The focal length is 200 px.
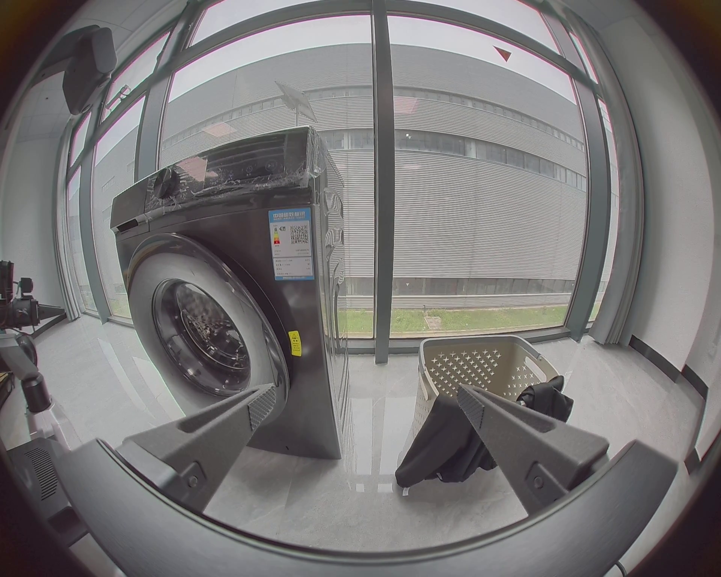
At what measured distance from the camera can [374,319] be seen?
0.986 m

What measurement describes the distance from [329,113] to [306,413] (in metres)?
1.145

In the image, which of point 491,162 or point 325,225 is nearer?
point 325,225

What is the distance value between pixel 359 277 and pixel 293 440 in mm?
727

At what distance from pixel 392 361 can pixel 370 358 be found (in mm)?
120

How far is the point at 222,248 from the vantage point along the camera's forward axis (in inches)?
10.99

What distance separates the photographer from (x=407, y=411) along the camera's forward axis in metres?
0.677

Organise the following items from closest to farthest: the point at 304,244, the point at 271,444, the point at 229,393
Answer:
the point at 304,244 < the point at 229,393 < the point at 271,444

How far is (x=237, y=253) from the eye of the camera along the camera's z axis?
28.2 centimetres

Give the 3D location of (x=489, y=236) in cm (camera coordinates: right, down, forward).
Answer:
(65.7, -26.9, 88.0)

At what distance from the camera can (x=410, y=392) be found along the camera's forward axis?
30.33 inches

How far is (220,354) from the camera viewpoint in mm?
442

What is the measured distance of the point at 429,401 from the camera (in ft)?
1.351

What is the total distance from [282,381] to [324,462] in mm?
426

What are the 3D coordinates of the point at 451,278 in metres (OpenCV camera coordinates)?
(0.470, -0.053, 0.964)

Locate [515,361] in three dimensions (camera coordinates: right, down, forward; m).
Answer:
(0.515, 0.241, 0.525)

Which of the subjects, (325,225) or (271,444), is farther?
(271,444)

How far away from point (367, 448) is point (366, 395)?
0.242m

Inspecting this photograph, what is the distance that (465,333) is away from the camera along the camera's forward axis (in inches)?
42.06

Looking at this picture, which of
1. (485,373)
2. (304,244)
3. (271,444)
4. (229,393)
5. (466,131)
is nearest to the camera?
(304,244)

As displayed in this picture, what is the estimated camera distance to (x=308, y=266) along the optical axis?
0.953 feet

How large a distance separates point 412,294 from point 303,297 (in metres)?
0.779

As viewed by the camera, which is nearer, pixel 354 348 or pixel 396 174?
pixel 396 174
